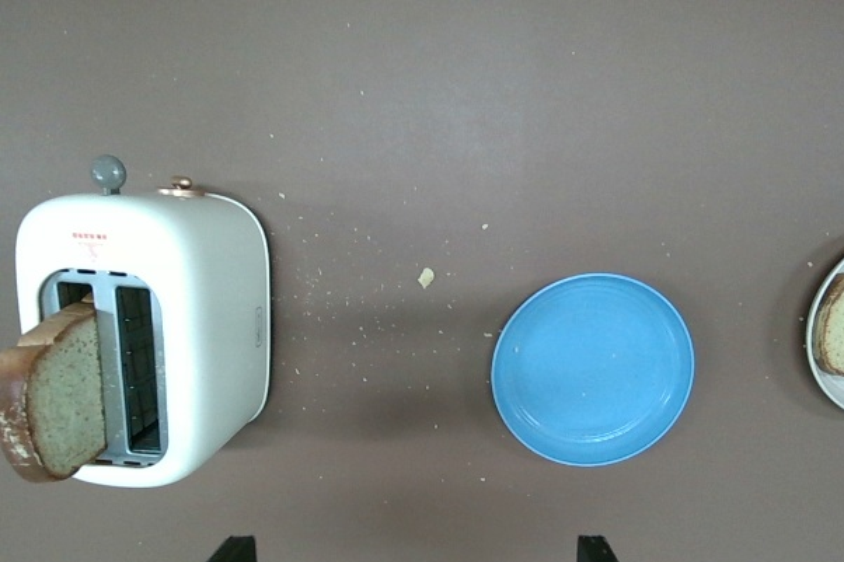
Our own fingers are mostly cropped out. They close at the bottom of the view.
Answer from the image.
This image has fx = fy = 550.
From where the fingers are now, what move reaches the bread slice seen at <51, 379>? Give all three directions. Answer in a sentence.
Head 24.9 centimeters to the left, 2.3 centimeters up and 18.4 centimeters forward.
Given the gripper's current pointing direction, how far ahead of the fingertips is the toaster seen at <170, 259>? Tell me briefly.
Around 22.2 centimeters to go.
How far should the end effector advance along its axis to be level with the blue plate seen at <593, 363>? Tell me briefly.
38.5 centimeters from the fingertips.
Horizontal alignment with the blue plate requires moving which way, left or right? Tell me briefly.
Right, no doubt.
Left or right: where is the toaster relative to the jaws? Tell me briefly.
Hmm, left.
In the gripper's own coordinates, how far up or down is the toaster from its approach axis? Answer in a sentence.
Jog 10.1 centimeters up.
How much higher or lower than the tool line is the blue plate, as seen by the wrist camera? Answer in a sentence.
I'd say 0.7 centimeters up.
